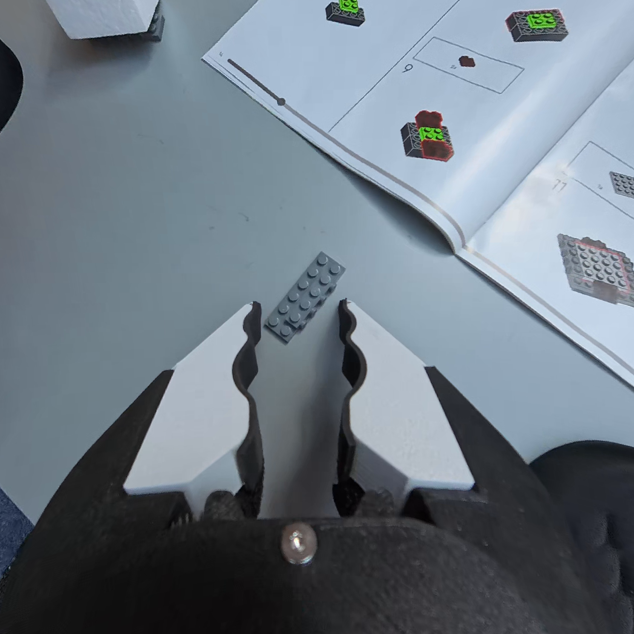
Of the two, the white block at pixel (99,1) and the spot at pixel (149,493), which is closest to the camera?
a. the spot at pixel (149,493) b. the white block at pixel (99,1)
a
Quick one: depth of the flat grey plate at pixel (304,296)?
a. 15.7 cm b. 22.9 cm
a
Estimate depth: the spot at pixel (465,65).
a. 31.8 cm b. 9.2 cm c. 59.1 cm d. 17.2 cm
d
